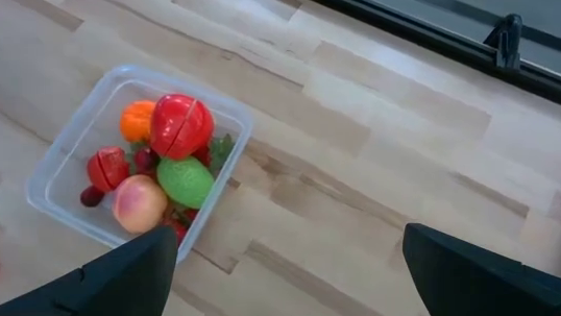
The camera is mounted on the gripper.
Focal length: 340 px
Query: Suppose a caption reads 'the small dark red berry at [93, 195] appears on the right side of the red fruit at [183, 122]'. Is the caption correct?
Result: No.
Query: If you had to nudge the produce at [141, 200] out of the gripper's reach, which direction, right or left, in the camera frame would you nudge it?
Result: Left.
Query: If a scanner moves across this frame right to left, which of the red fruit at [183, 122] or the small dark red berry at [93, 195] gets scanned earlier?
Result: The red fruit.
